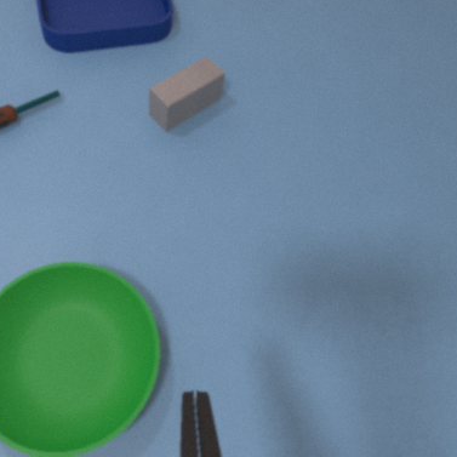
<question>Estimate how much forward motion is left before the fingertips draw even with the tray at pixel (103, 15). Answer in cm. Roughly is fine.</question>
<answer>41 cm</answer>
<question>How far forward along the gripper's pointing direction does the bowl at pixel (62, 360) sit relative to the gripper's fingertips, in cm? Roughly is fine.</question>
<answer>12 cm</answer>
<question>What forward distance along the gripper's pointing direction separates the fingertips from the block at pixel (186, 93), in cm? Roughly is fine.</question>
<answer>29 cm</answer>
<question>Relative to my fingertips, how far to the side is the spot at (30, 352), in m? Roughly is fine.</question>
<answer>0.10 m to the left</answer>
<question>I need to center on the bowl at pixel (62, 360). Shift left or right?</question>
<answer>Left</answer>
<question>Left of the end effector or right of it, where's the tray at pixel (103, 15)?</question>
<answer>Left</answer>
